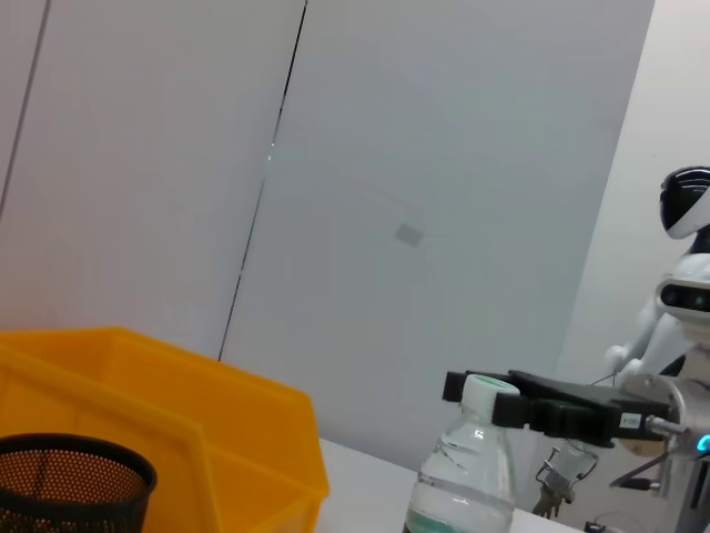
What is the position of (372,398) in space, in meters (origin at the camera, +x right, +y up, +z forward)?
(0.030, -0.156, 0.818)

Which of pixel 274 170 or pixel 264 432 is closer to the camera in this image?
pixel 264 432

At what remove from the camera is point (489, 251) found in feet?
2.60

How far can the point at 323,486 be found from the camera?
1.576ft

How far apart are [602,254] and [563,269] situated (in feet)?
5.52

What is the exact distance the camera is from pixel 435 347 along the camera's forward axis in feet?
2.64

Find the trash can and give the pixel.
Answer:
(168, 401)

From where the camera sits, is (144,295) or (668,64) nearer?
(144,295)

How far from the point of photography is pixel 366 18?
81.5 centimetres

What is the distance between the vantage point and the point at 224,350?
2.823 ft

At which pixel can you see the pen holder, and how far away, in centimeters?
(67, 483), 35.5 centimeters

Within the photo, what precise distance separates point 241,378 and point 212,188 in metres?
0.29

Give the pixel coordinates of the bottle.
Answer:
[466, 489]

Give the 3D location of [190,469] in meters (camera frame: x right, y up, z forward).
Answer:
(-0.085, -0.108, 0.369)

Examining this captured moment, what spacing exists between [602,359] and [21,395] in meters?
2.20

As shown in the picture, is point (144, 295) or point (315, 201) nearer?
point (144, 295)

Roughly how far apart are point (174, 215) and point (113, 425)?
1.055 feet

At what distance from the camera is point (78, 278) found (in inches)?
22.06

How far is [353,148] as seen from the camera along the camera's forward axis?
82.3 cm

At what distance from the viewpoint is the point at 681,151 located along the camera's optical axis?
229.0 cm
